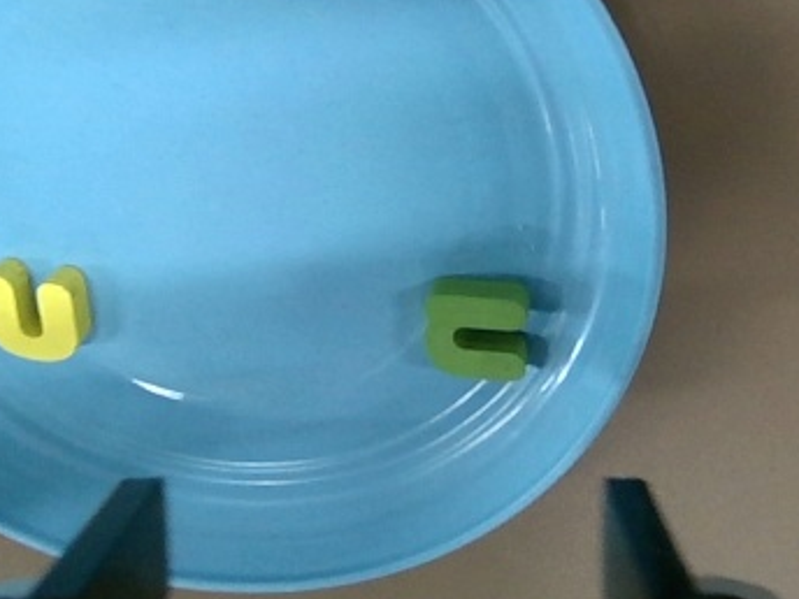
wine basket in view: no
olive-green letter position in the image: (481, 326)
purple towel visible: no
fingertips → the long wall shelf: not found
